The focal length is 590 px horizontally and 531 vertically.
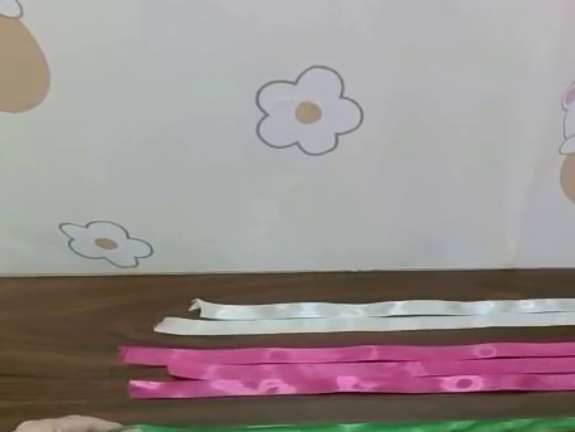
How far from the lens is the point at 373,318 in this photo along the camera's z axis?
0.610 m

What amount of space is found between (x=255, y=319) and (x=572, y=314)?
34.1 centimetres

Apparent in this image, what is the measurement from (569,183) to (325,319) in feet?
0.976

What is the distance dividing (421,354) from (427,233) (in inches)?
5.68

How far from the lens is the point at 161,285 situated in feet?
2.261

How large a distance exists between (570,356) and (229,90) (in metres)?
0.446

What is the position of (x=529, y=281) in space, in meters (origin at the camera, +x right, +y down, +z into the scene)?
(0.274, 0.080, 0.631)

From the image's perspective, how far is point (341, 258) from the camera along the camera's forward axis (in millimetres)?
645

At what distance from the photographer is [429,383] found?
21.51 inches

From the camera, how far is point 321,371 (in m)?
0.574

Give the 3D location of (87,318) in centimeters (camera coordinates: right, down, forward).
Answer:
(-20.8, 12.2, 67.1)

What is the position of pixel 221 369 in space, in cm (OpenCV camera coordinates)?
(-6.4, 16.5, 58.1)

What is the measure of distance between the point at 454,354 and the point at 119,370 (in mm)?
335

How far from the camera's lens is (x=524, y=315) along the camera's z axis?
591 mm

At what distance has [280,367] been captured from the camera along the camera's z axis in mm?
580

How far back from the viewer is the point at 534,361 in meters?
0.544

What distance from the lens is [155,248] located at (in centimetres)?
67.3
